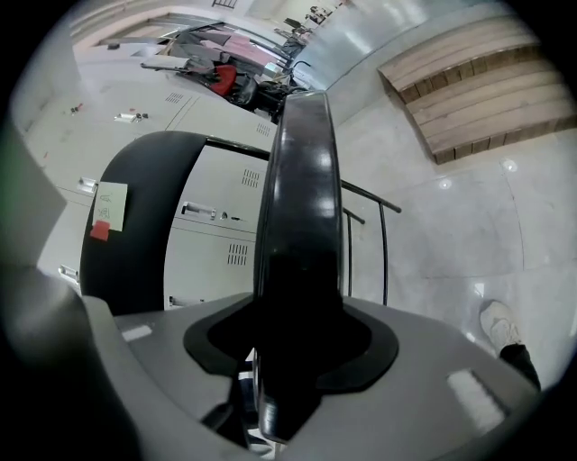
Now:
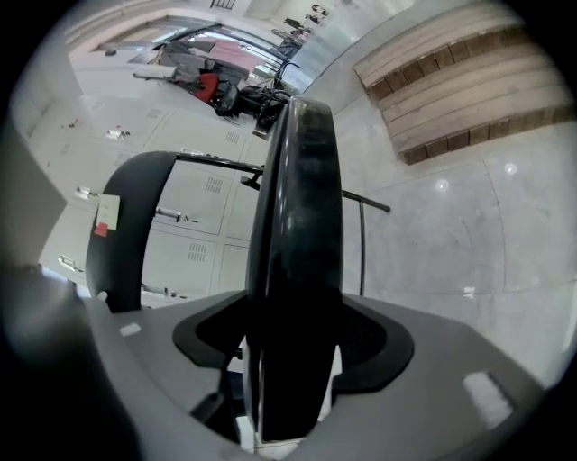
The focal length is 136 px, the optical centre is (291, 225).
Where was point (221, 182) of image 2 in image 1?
[258, 175]
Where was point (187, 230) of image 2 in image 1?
[223, 229]
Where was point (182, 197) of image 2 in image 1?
[213, 190]
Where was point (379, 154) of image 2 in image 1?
[407, 153]
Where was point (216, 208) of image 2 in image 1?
[255, 203]
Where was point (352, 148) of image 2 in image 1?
[378, 146]
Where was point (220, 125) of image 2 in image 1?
[249, 115]
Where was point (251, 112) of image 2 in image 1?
[266, 108]
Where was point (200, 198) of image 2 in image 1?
[236, 192]
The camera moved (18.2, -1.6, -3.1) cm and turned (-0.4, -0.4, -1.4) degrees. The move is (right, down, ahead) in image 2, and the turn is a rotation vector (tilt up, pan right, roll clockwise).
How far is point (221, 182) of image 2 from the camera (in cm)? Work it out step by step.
Match in image 1: (258, 175)
Lens distortion: too large to triangulate
Depth ≈ 54.7 cm
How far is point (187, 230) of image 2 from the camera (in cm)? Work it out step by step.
Match in image 1: (223, 229)
Lens distortion: too large to triangulate
Depth ≈ 44.7 cm
